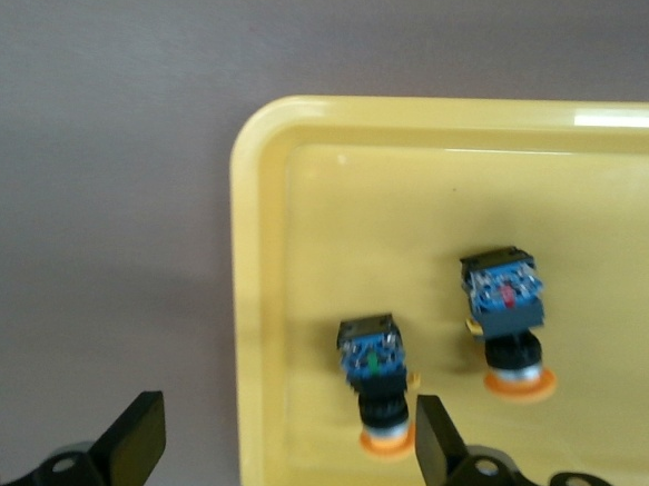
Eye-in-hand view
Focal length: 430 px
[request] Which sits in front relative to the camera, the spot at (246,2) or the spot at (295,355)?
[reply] the spot at (246,2)
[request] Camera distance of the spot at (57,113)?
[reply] 25.0 centimetres
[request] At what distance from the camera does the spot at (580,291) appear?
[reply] 24.9 centimetres
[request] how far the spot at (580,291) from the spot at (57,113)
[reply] 32.3 centimetres
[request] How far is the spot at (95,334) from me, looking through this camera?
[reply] 28.2 centimetres
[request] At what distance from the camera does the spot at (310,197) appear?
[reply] 24.8 centimetres
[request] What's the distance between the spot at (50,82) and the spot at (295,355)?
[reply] 21.7 centimetres
